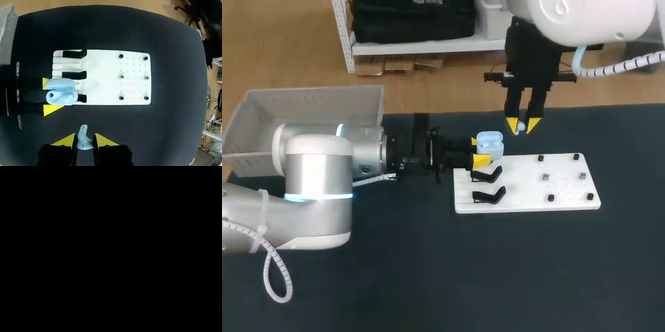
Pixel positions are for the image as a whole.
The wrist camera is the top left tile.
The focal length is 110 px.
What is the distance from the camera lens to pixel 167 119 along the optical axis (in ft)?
1.17

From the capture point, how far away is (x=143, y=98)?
33.9 cm

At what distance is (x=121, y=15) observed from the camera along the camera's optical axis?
13.83 inches

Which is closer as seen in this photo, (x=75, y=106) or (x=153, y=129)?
(x=75, y=106)

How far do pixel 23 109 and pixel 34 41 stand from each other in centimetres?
25.8

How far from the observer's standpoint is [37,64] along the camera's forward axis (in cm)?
29.8

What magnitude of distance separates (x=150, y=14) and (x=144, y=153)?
51.3cm

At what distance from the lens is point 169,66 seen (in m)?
0.37

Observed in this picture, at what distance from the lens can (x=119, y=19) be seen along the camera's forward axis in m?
0.35

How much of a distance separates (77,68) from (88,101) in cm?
10.0

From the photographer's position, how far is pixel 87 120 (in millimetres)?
314

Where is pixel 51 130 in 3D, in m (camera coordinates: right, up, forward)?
(-0.177, -0.146, 0.294)

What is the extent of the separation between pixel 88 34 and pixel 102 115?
24.9 centimetres

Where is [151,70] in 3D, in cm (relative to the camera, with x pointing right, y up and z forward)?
(13.2, 4.2, 35.3)

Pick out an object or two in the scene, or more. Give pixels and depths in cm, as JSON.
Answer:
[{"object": "single pale earbud", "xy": [82, 138], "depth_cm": 9.2}]

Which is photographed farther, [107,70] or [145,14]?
[145,14]

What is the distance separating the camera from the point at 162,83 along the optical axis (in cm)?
35.8
